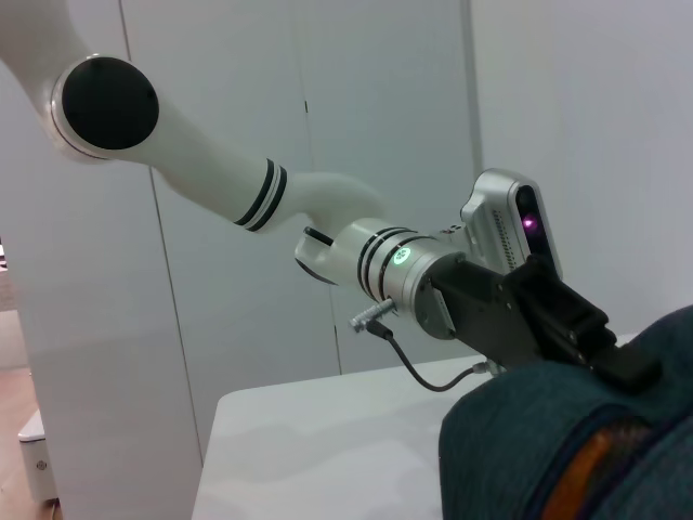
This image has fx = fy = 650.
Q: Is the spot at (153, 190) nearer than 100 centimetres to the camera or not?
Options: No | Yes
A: No
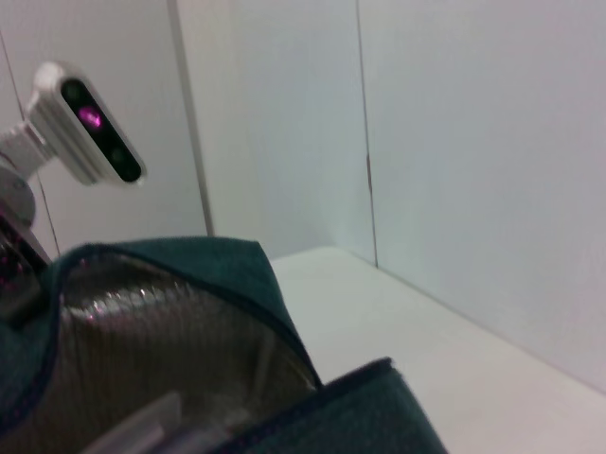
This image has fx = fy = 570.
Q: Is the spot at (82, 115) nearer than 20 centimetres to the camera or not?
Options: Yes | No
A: No
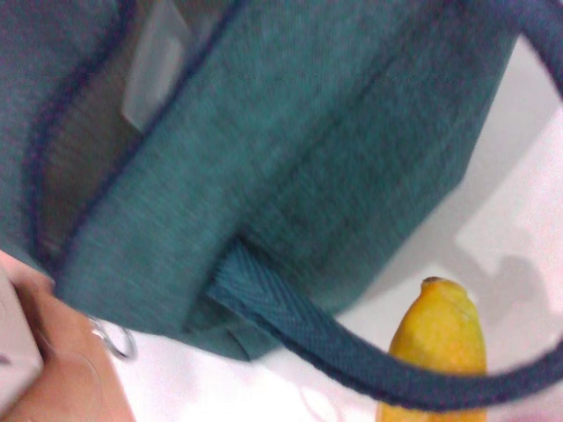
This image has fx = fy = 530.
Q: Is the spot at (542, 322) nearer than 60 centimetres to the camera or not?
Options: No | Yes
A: Yes
